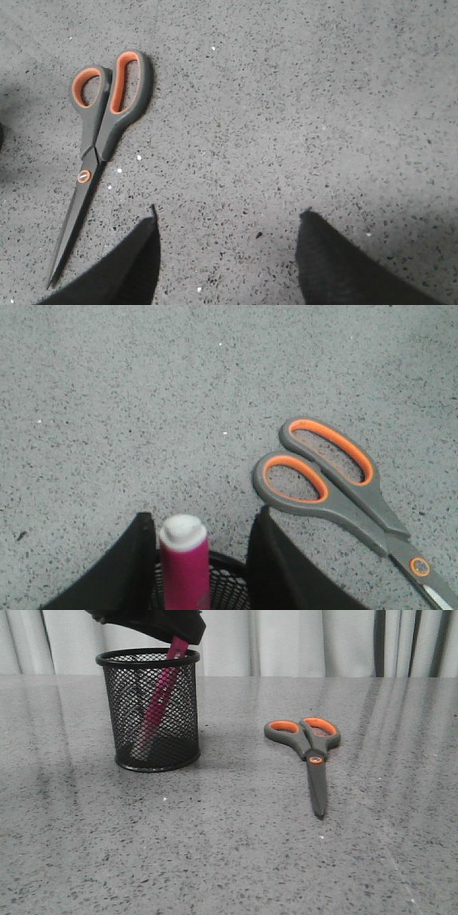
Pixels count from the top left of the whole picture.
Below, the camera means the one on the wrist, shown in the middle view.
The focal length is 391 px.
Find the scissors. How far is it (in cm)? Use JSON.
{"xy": [331, 485], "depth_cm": 25.8}
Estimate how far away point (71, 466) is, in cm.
26.7
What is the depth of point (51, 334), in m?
0.344
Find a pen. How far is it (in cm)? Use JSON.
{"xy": [185, 580], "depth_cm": 12.4}
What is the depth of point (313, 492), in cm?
26.7
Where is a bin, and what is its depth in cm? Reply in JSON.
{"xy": [227, 597], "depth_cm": 14.6}
